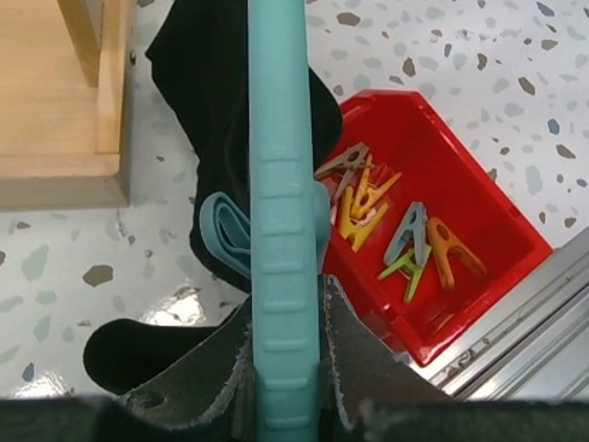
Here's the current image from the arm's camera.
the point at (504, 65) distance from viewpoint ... 19.4 inches
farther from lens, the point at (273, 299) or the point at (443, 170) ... The point at (443, 170)
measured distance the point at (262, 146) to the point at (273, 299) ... 1.0 inches
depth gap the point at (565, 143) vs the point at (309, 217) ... 15.0 inches
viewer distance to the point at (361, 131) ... 16.4 inches
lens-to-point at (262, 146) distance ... 3.6 inches
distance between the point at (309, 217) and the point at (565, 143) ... 17.9 inches
